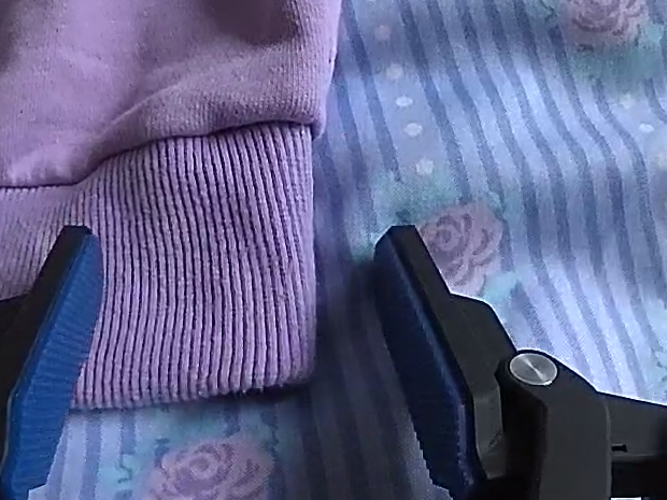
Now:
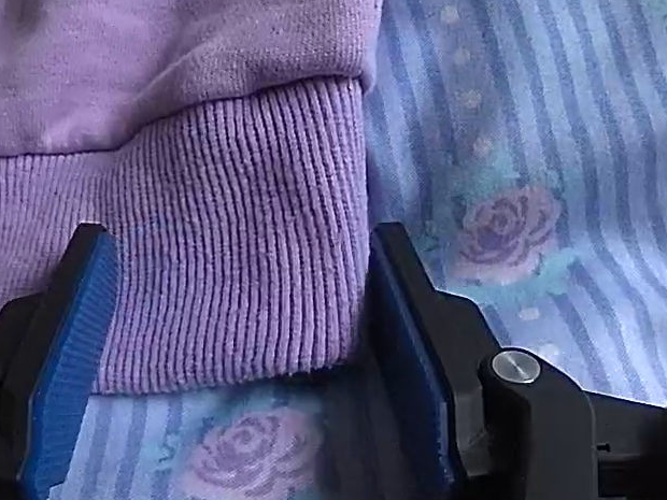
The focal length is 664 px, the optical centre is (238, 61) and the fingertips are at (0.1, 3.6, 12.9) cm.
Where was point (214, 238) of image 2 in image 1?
[168, 264]
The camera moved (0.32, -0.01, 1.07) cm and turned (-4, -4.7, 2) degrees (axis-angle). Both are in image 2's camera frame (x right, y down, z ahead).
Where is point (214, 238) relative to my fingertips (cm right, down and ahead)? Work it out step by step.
Same point in image 1: (168, 264)
Lens distortion: too large to triangulate
Depth by eye ≈ 11.2 cm
Right of the camera = (x - centre x) * depth / focal length = (214 - 238) * 11.2 / 664 = -0.4 cm
Down from the camera = (y - centre y) * depth / focal length = (238 - 61) * 11.2 / 664 = 3.0 cm
Offset = (right, down, depth) - fingertips = (-0.4, 3.0, 11.2) - (0.1, 3.6, 12.9) = (-0.5, -0.6, -1.7) cm
Between the fingers? maybe
